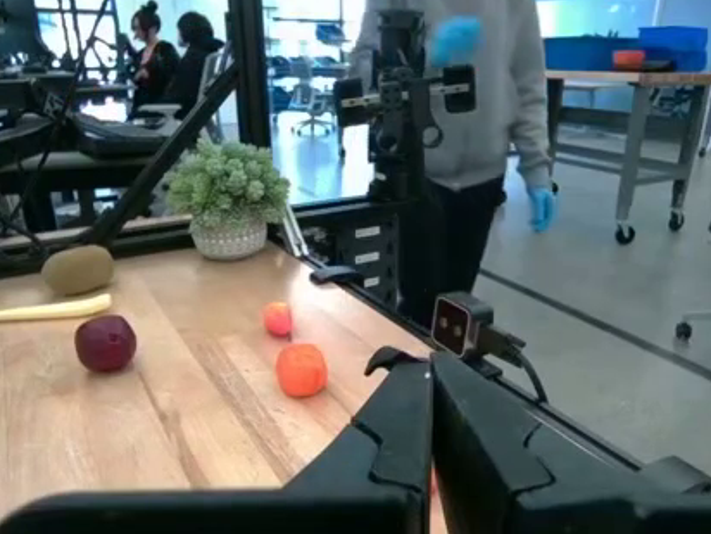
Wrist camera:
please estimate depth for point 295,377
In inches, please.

16.6 in.

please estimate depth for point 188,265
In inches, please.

27.4 in.

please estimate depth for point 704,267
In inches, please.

121.5 in.

